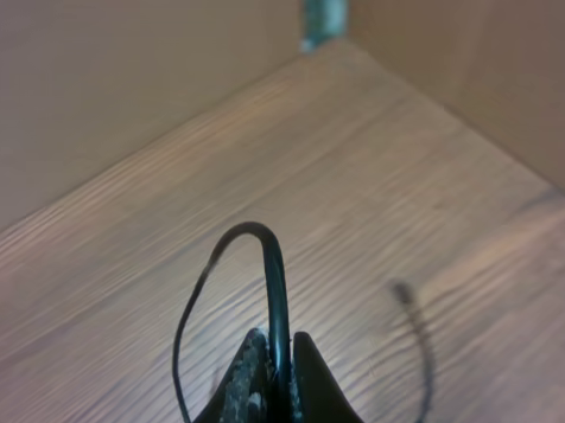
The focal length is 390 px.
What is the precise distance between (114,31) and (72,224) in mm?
236

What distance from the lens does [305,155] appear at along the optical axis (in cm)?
49.9

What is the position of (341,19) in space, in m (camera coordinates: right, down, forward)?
(0.092, -0.301, 0.597)

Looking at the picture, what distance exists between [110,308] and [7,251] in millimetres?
167

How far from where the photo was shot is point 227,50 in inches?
20.21

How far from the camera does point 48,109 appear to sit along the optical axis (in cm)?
42.2

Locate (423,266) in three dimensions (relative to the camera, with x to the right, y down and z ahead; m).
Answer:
(0.151, 0.058, 0.410)

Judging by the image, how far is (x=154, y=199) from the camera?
1.608 ft

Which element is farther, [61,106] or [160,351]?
[61,106]

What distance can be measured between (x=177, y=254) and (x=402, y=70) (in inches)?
15.67

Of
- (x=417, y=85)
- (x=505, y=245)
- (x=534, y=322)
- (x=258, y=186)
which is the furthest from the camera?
(x=417, y=85)

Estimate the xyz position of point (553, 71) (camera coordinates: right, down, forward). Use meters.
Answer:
(0.268, -0.138, 0.371)

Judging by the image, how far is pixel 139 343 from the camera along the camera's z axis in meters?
0.402

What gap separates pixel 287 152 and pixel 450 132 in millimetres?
213

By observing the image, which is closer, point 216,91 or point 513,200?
point 513,200

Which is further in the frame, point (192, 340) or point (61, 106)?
point (61, 106)

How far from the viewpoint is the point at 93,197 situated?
501 mm

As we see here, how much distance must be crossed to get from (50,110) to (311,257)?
1.086 feet

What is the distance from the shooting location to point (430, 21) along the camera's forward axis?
46.2cm

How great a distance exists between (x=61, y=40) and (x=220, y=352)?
351 millimetres

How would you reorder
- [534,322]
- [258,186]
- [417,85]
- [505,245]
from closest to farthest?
[534,322], [505,245], [258,186], [417,85]

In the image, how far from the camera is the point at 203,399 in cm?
36.8

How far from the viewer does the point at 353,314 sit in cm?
39.3
